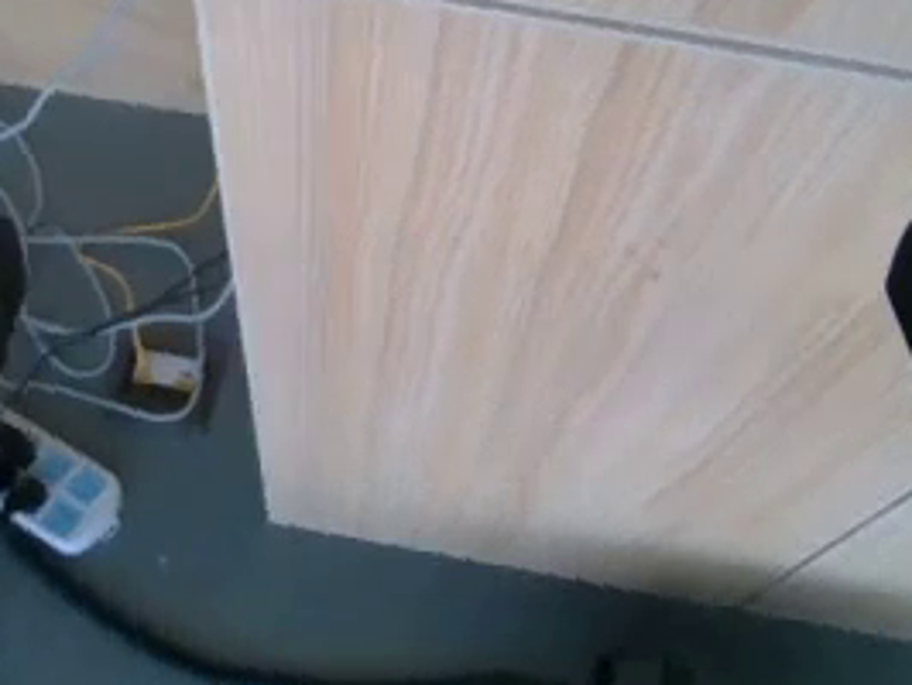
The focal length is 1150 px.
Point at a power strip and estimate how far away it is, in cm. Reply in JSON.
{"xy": [49, 484], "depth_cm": 101.8}
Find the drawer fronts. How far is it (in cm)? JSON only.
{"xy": [663, 248], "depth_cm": 52.1}
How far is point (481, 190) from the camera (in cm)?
50.4
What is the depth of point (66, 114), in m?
1.203
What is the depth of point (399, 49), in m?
0.432
